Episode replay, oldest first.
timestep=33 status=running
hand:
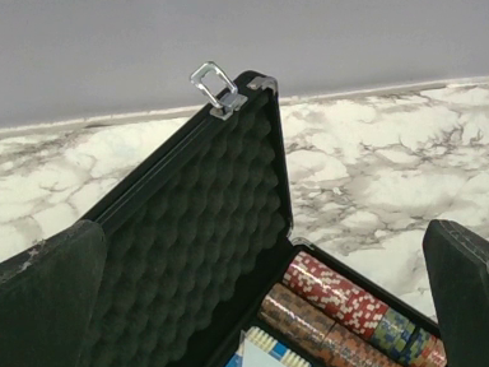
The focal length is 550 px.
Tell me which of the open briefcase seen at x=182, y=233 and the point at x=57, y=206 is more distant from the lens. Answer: the point at x=57, y=206
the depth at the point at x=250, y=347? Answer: 520 mm
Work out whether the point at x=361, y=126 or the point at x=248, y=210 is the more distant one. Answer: the point at x=361, y=126
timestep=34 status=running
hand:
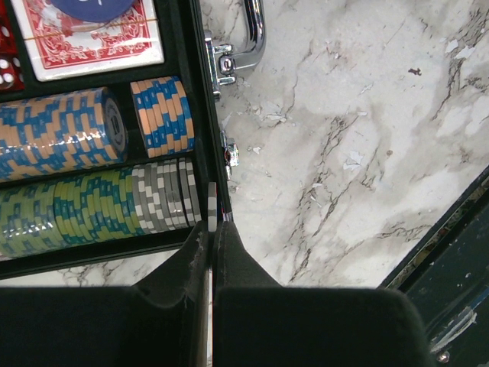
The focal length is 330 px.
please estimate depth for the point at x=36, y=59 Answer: 159 mm
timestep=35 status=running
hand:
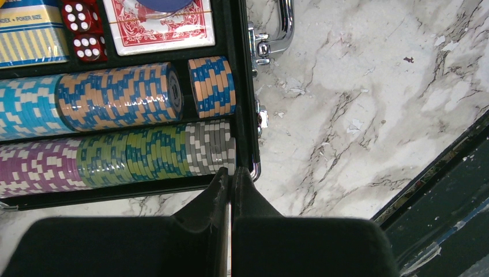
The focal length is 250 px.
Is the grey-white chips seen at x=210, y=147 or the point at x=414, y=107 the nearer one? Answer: the grey-white chips seen at x=210, y=147
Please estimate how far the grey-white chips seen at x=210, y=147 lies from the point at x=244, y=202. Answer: 85 mm
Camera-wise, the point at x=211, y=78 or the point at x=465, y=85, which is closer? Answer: the point at x=211, y=78
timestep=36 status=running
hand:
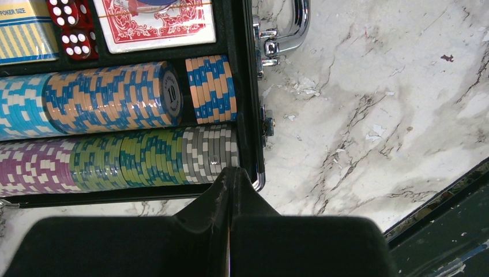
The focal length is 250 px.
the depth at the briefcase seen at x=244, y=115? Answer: 146 mm
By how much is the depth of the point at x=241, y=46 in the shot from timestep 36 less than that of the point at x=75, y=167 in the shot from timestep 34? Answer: 33 mm
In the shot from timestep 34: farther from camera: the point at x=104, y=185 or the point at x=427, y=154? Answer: the point at x=427, y=154
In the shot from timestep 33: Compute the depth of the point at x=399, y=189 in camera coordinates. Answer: 663 mm
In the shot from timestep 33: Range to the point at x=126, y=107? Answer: 710 mm
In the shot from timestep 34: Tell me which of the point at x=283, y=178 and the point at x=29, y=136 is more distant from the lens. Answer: the point at x=283, y=178
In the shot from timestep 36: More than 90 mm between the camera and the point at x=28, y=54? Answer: yes
